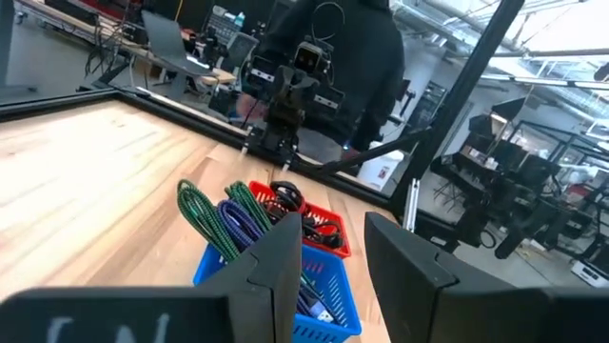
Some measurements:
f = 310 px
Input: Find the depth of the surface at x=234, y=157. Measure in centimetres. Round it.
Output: Roughly 69 centimetres from the viewpoint.
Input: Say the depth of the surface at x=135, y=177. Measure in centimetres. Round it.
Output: I'd say 45 centimetres.
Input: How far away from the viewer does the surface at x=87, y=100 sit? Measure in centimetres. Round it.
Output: About 60 centimetres.
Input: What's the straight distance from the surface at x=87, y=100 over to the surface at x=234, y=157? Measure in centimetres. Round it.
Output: About 30 centimetres, straight-line.
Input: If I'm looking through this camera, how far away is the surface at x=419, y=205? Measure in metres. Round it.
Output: Roughly 0.88 metres from the viewpoint.
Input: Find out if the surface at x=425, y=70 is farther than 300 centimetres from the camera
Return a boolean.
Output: true
